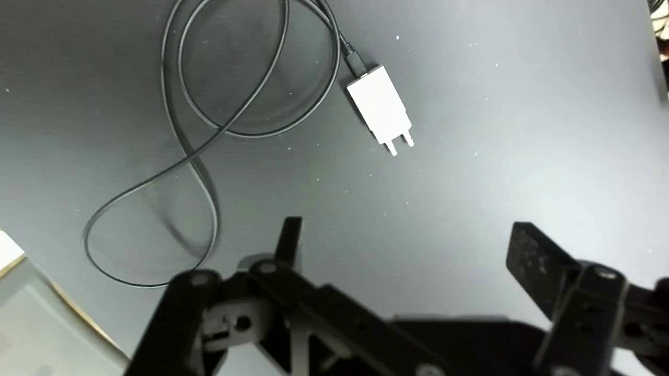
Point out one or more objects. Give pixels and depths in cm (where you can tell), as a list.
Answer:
- charger [380, 104]: 36.5 cm
- cable [222, 129]

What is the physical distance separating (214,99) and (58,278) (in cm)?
30.2

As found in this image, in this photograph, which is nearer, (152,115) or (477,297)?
(152,115)

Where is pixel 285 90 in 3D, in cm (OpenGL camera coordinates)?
(-5.1, 9.9, -37.9)

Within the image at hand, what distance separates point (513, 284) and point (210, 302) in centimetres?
45.1

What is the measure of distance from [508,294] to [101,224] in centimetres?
49.0

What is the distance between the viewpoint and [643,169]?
16.04 inches

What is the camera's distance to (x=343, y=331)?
8.2cm

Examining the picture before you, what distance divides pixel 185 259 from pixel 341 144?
0.759 ft

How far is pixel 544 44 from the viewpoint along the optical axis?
362 millimetres

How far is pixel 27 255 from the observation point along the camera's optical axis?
1.483 feet

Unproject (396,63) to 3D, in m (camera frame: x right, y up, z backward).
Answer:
(0.058, 0.122, -0.369)

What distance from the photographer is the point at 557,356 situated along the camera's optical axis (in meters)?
0.074

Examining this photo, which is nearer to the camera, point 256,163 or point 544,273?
point 544,273

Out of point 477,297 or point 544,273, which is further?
point 477,297

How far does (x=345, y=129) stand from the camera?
1.293 feet

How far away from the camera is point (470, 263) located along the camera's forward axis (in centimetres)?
45.6

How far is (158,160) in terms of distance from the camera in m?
0.407
